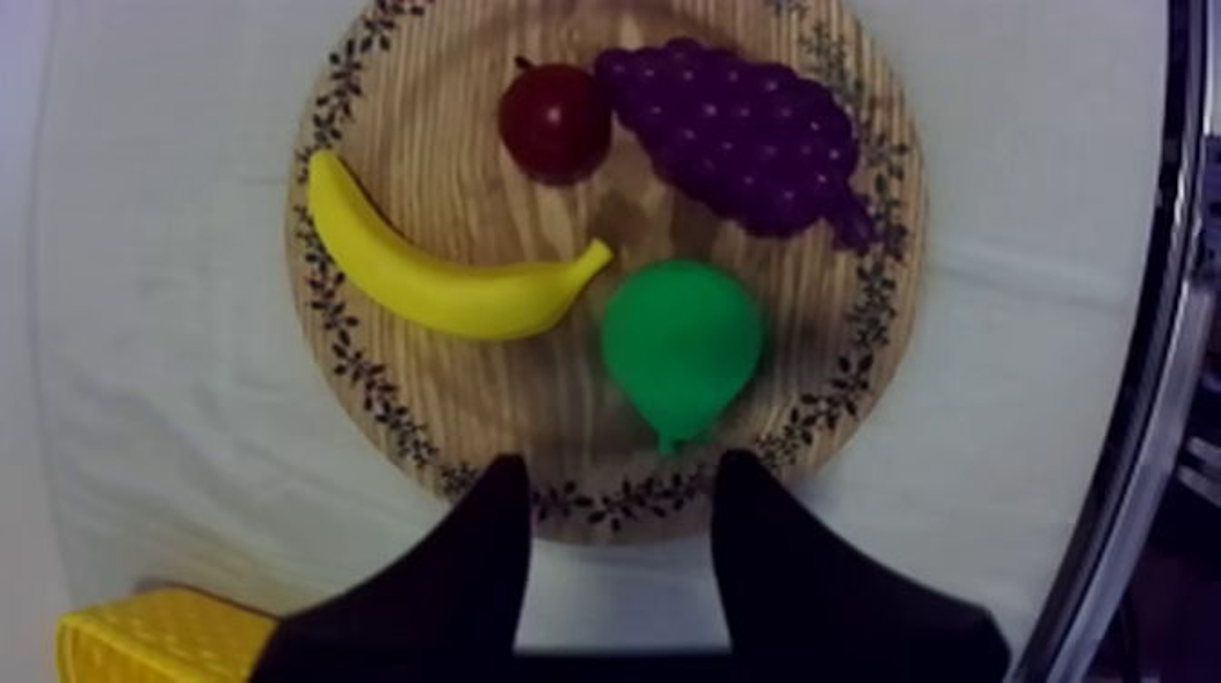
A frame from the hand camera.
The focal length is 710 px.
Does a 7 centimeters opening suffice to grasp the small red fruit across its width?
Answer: yes
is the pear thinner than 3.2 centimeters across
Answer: no
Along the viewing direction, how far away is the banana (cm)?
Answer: 32.2
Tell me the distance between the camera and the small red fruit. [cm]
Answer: 29.5
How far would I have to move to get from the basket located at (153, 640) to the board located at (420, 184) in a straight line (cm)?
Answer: 32.3
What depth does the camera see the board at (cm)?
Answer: 35.1
